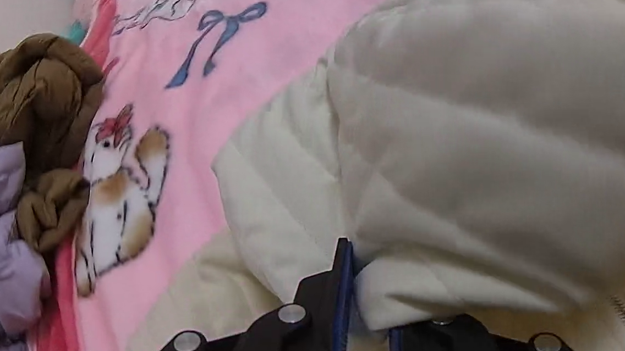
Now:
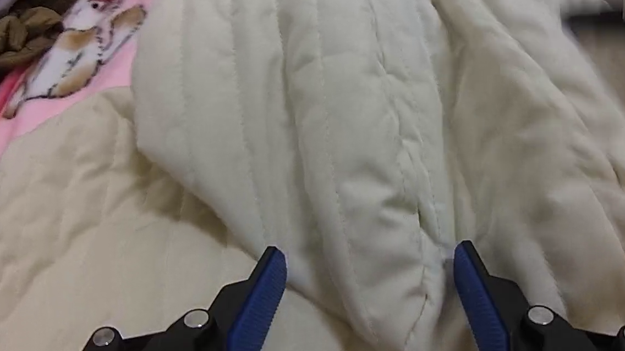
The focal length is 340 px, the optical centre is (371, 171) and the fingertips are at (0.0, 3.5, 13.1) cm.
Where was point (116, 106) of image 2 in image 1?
[225, 267]
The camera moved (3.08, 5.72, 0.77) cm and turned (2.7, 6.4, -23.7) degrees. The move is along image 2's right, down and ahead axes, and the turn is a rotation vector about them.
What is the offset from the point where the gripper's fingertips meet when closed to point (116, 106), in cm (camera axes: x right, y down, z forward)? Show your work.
In image 1: (225, 267)
Lens distortion: too large to triangulate
Depth by eye: about 14.9 cm
Right of the camera: about -14.4 cm
Down from the camera: about -3.7 cm
From the fingertips = (right, down, depth) - fingertips = (-14.4, -3.7, 14.9) - (0.0, 3.5, 13.1) = (-14.4, -7.2, 1.8) cm
Between the fingers? no
